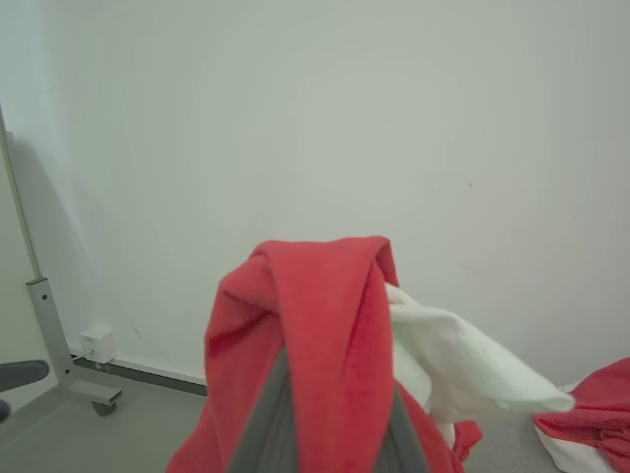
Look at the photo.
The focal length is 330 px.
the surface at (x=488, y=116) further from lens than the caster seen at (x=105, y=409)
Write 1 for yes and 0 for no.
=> 0
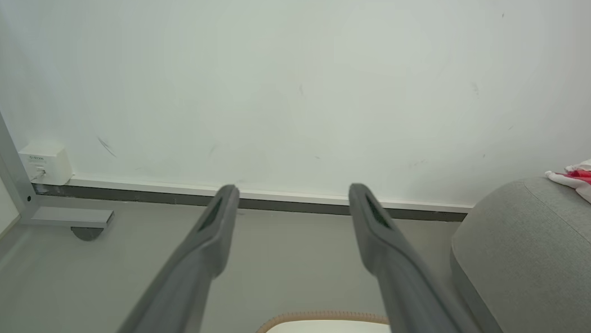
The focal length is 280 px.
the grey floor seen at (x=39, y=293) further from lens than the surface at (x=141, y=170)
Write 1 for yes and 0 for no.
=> 0
